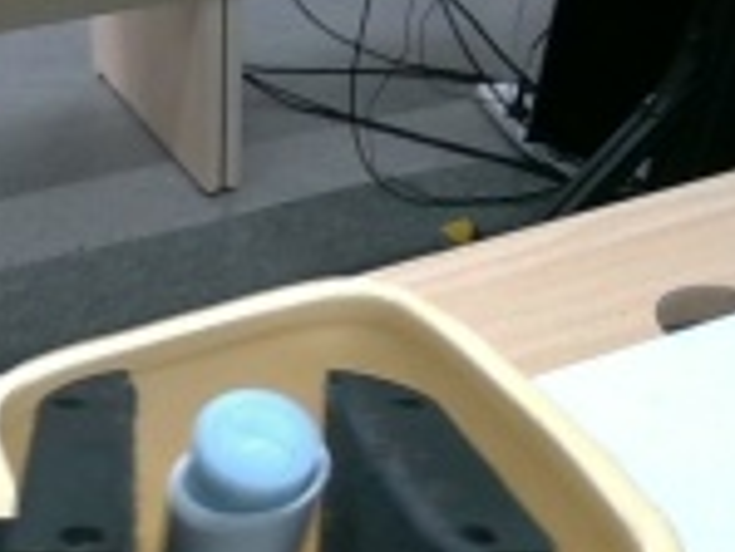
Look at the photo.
[request] distance camera the point at (268, 495)
Options: 0.01 m | 0.10 m | 0.02 m | 0.04 m
[reply] 0.10 m
[request] Please report the distance between the lens and the point at (717, 41).
Options: 1.39 m | 0.31 m | 0.66 m | 2.96 m
[reply] 1.39 m
[request] How much distance lies between the point at (663, 475) and the point at (717, 41), point to point?
Options: 1.16 m | 0.59 m
[reply] 1.16 m
[request] Report the depth value at the point at (377, 401).
Options: 0.20 m | 0.11 m
[reply] 0.11 m
[request] Out of the point at (559, 327) and the point at (446, 337), which one is the farther away?
Options: the point at (559, 327) | the point at (446, 337)
[reply] the point at (559, 327)
